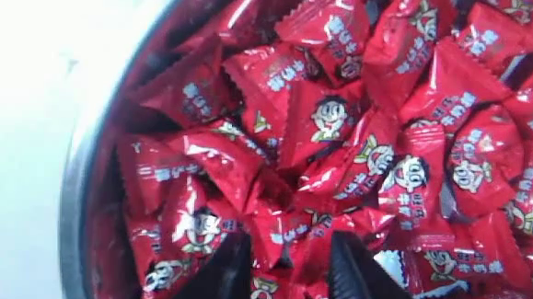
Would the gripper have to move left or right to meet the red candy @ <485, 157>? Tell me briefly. Hmm, right.
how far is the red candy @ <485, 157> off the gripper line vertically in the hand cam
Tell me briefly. I'd say 13 millimetres up.
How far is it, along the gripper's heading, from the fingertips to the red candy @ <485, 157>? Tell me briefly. It's 42 millimetres.
